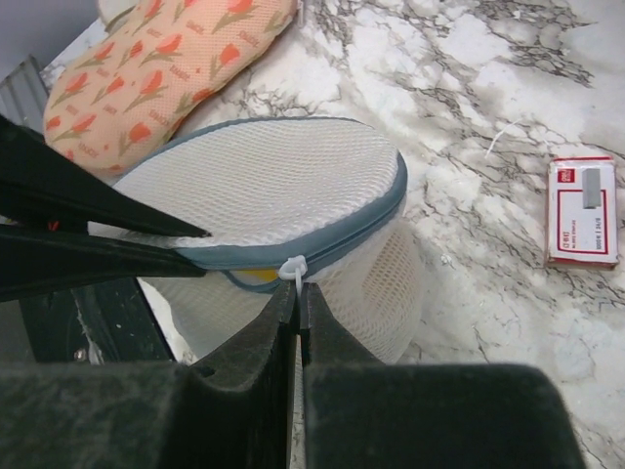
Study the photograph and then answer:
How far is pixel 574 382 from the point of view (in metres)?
0.241

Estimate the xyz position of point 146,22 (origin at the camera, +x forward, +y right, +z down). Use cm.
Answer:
(44.6, -17.4, -22.3)

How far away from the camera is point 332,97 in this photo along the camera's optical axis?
38.3 centimetres

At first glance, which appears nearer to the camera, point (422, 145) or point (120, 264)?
point (120, 264)

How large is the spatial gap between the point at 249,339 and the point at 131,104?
39.5cm

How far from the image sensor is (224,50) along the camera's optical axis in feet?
1.347

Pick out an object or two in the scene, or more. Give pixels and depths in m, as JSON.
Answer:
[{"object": "small red-and-white box", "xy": [582, 210], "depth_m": 0.258}, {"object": "mustard-yellow bra", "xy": [263, 277], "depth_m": 0.154}]

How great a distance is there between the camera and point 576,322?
0.825ft

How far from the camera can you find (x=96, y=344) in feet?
1.251

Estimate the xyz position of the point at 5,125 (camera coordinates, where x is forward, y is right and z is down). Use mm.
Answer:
(104, -75, -27)

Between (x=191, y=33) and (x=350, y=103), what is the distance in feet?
0.579

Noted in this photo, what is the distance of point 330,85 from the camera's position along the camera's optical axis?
0.389 meters

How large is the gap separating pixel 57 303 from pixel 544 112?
46.3cm

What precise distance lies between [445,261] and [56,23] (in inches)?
25.27

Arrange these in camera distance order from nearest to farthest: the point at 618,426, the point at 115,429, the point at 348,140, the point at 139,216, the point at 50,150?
the point at 115,429 → the point at 50,150 → the point at 139,216 → the point at 348,140 → the point at 618,426

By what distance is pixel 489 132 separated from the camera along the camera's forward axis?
31.5 centimetres

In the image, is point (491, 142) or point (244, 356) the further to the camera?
point (491, 142)

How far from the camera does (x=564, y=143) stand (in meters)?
0.292
